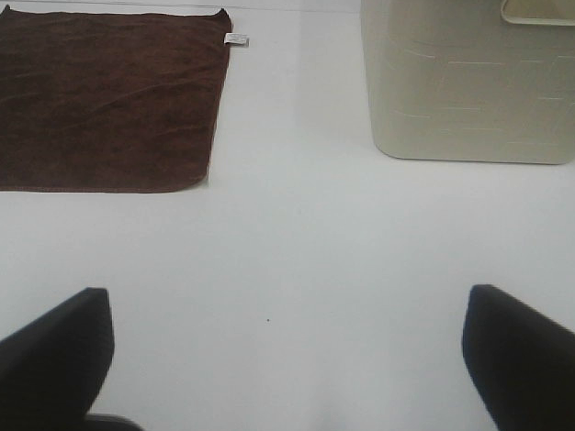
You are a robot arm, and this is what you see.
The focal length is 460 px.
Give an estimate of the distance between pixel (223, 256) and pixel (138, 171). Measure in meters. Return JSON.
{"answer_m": 0.144}

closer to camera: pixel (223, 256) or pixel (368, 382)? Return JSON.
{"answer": "pixel (368, 382)"}

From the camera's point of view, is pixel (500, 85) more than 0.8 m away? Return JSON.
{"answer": false}

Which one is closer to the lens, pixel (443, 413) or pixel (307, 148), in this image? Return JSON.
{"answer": "pixel (443, 413)"}

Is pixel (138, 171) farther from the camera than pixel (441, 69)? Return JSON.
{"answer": true}

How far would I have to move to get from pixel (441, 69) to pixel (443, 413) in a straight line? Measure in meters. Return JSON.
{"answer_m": 0.273}

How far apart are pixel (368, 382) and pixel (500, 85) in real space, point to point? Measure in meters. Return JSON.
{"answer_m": 0.275}

